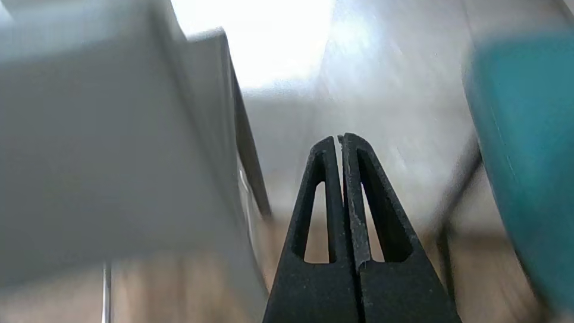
Looking through the camera, pixel <435, 146> is about 114.8 cm away.
The distance separating pixel <388, 76> and pixel <435, 146> is roughly 38.2 cm.
The 3D distance between pixel <382, 66> and pixel <66, 33> comes to 135.7 cm.
The range offset of pixel <382, 66> beyond pixel <14, 232> is 112.6 cm.
The distance between the lens and pixel <1, 229> is 31.9 cm.
The direct distance between pixel <58, 35> and pixel <14, 232> works out to 19.0 cm.
Between pixel <388, 76> and pixel <66, 33>, the one more in the foreground is pixel <66, 33>.
Pixel <58, 35> sits 21.9 cm from the camera.
